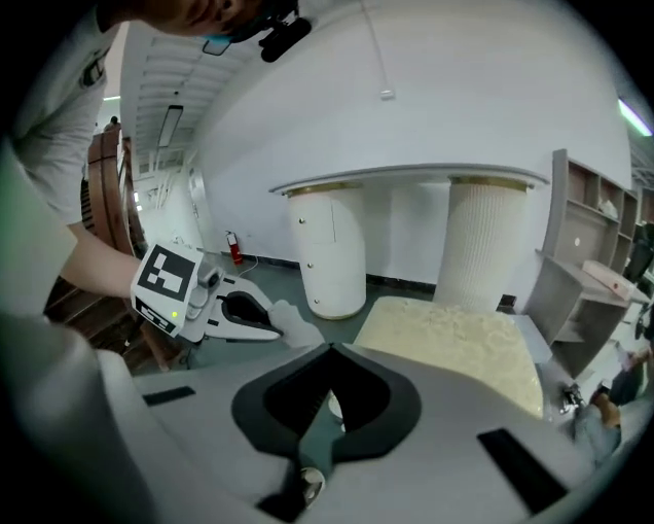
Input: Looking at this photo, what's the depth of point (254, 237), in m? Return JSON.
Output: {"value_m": 1.907}
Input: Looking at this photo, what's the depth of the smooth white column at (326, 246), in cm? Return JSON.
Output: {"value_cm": 72.2}
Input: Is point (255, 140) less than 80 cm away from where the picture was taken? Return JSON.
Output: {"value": false}
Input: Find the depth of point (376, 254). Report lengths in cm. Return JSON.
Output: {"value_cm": 111.4}
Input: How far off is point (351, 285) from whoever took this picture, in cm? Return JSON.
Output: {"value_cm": 84.0}
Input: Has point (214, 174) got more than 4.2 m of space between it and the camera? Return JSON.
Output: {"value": false}
